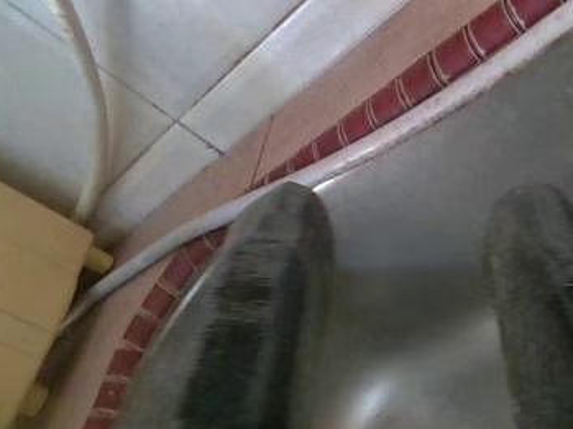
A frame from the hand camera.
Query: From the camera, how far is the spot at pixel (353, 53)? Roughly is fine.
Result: The spot at pixel (353, 53) lies at roughly 0.35 meters from the camera.
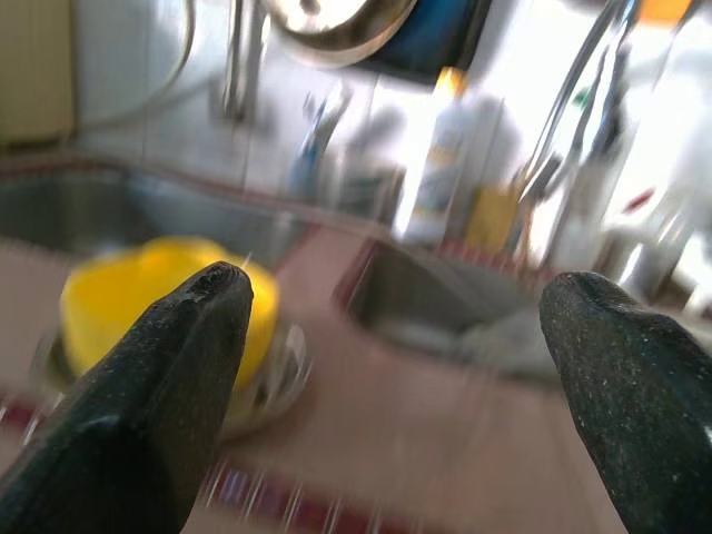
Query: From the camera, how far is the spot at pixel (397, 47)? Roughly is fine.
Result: The spot at pixel (397, 47) lies at roughly 0.62 meters from the camera.
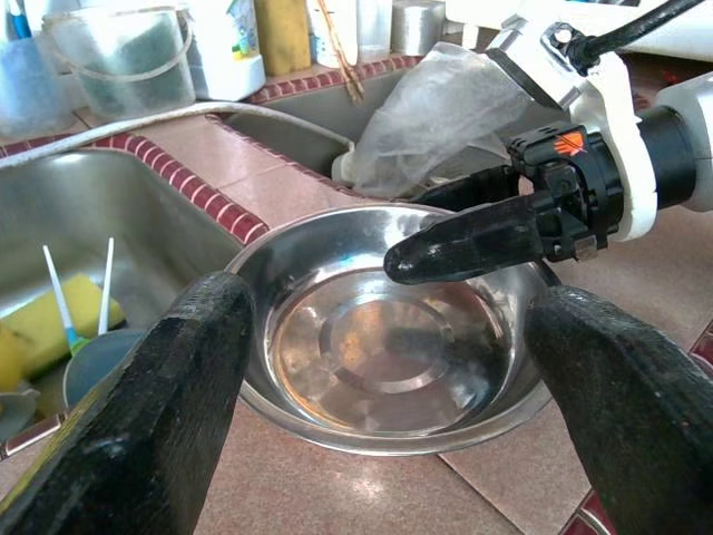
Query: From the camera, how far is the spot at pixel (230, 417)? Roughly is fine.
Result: The spot at pixel (230, 417) lies at roughly 0.09 meters from the camera.
